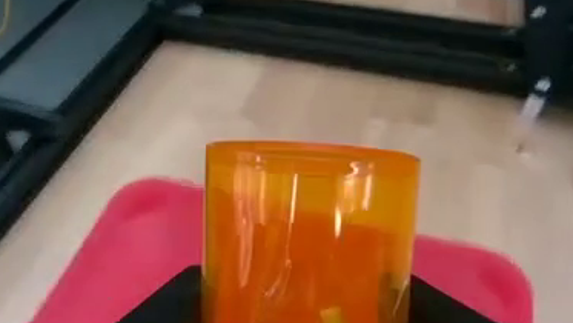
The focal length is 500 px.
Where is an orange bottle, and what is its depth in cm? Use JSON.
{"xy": [308, 319], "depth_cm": 8.5}
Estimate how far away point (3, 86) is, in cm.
176.8
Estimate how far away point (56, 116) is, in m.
0.334
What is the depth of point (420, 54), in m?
0.393
